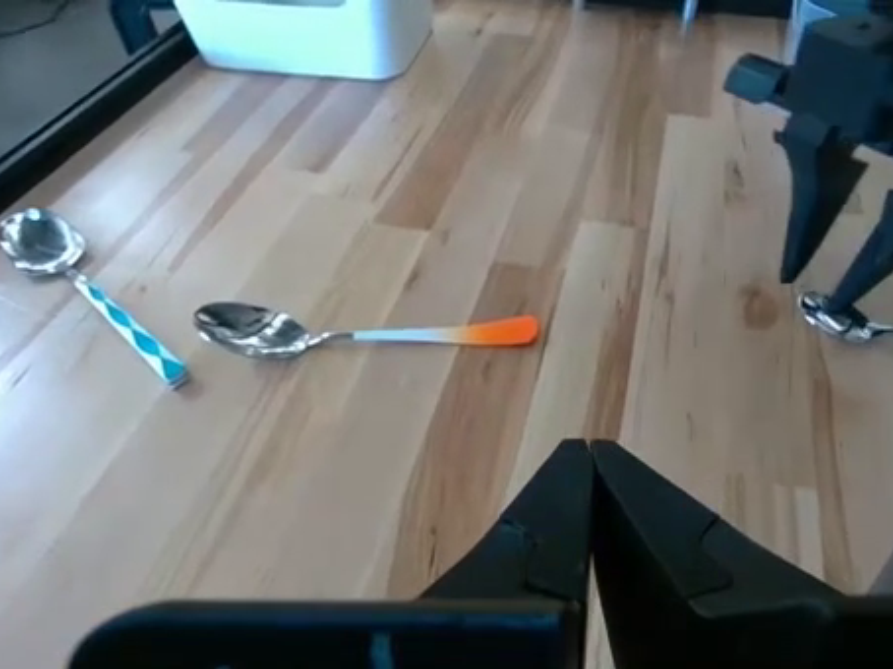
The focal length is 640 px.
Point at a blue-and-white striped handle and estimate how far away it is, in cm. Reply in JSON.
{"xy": [164, 363], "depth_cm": 31.1}
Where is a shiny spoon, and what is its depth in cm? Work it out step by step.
Location: (246, 327)
Edge pixels: (196, 327), (524, 344)
Span in pixels = sqrt((524 - 196)**2 + (344 - 327)**2) = 328 px
Physical span ~ 16.2 cm
Distance from the camera = focal length * physical span / span in pixels = 640 * 16.2 / 328 = 31.6 cm
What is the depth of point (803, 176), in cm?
31.5
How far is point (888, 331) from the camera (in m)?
0.334
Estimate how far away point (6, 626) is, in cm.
23.6
